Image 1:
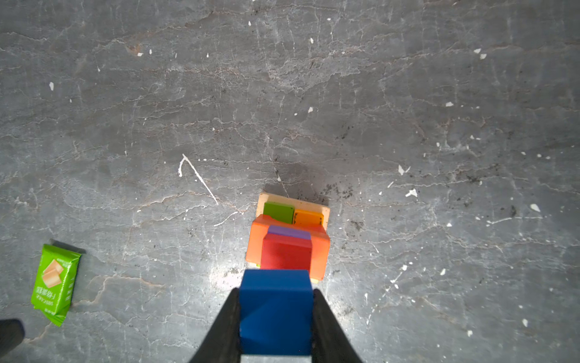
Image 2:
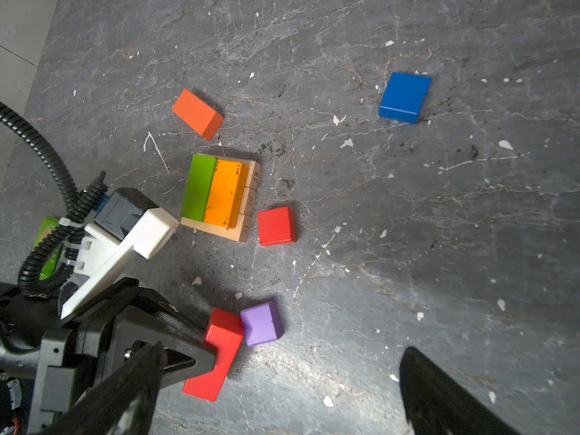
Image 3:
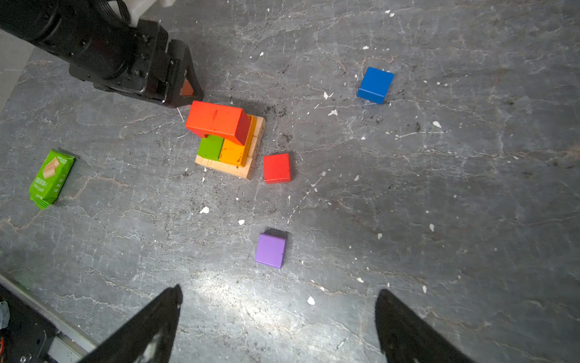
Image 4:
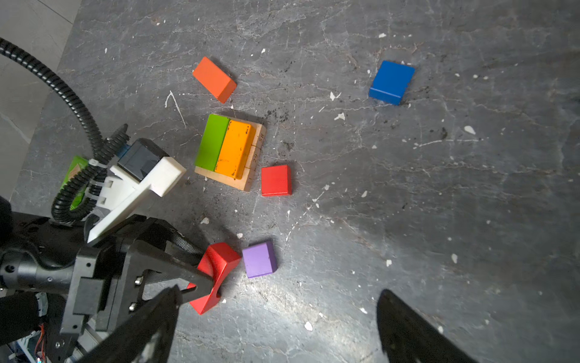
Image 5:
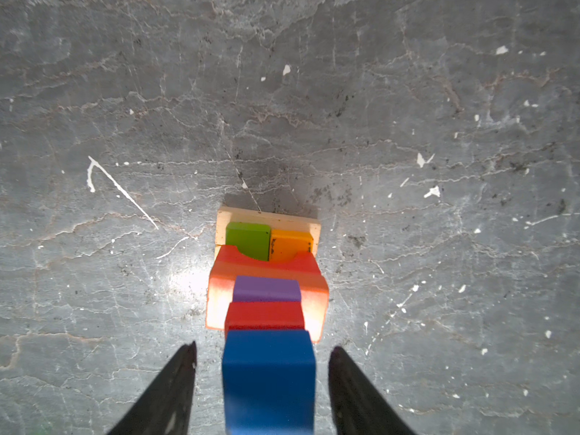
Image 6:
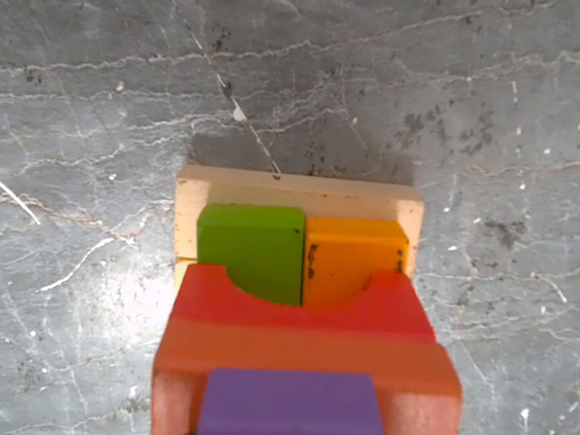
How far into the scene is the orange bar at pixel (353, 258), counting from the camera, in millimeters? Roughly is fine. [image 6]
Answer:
135 mm.
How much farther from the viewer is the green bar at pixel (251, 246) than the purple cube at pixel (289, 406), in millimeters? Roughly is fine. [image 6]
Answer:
48 mm.
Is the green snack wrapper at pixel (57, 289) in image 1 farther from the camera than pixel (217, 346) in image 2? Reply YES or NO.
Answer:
YES.
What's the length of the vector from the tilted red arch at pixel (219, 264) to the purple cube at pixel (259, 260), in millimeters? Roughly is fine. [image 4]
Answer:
40 mm.
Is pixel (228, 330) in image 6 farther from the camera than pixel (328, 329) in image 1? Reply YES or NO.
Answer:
YES.
